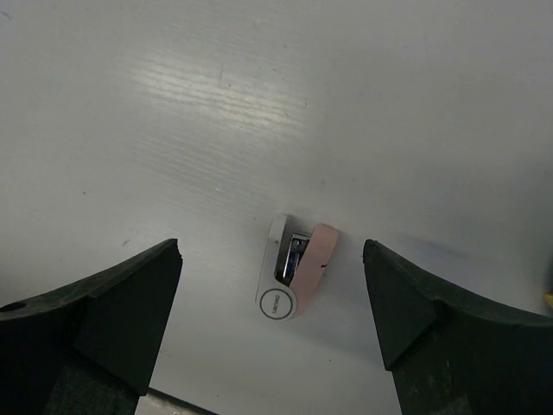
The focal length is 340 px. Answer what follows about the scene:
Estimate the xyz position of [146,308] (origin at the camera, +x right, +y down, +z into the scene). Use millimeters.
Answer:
(-46, 34, 112)

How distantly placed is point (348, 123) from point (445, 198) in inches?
3.05

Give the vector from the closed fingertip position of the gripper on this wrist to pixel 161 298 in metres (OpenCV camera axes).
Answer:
(-0.040, 0.016, -0.024)

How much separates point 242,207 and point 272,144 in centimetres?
4.7

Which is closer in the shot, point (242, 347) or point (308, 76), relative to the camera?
point (308, 76)

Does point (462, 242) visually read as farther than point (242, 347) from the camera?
No

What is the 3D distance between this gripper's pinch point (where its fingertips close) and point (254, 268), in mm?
93

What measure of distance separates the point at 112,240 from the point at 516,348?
0.840 ft

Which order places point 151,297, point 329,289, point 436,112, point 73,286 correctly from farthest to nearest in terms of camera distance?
point 329,289 > point 436,112 > point 151,297 > point 73,286

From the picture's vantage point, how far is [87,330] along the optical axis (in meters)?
0.080

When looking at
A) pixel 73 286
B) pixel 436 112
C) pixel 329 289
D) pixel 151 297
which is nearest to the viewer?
pixel 73 286

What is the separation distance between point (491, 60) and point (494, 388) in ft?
0.660

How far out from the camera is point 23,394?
0.064 m

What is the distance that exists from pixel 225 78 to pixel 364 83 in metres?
0.089

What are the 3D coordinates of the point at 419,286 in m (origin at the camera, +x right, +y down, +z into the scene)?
(0.037, 0.022, 0.092)

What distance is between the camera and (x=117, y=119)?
23.5 centimetres

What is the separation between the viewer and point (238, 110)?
0.223 m

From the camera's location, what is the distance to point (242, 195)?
231 mm

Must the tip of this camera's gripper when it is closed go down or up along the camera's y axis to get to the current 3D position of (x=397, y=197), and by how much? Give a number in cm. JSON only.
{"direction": "up", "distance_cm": 2.4}

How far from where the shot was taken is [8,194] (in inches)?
10.04

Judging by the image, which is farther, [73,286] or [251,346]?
[251,346]

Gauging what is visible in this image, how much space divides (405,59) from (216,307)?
8.20 inches

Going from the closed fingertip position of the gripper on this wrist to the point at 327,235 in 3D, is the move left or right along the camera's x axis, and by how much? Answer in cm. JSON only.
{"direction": "right", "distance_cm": 3.3}

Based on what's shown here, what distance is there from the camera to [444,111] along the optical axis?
206 mm

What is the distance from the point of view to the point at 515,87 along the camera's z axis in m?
0.199

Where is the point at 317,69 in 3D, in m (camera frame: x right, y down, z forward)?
(0.021, -0.085, 0.213)

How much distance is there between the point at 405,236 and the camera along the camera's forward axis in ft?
0.723
